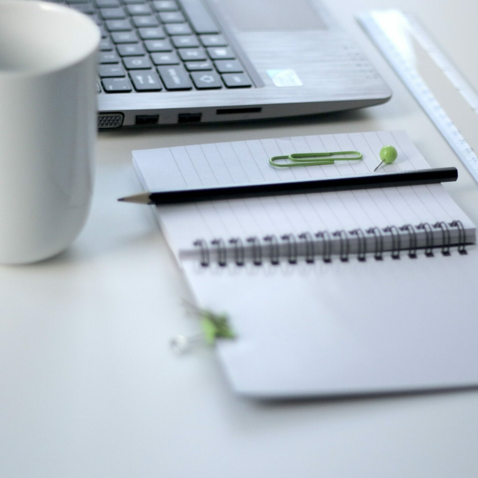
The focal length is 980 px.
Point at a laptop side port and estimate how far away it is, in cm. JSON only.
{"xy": [238, 111], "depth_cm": 54.6}
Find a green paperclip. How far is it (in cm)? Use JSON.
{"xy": [313, 158], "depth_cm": 51.6}
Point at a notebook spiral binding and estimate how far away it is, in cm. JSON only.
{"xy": [325, 244], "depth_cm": 46.3}
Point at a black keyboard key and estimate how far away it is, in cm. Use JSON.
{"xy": [175, 78], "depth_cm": 54.4}
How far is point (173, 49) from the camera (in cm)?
57.1
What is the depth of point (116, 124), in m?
0.533
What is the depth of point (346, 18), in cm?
69.1
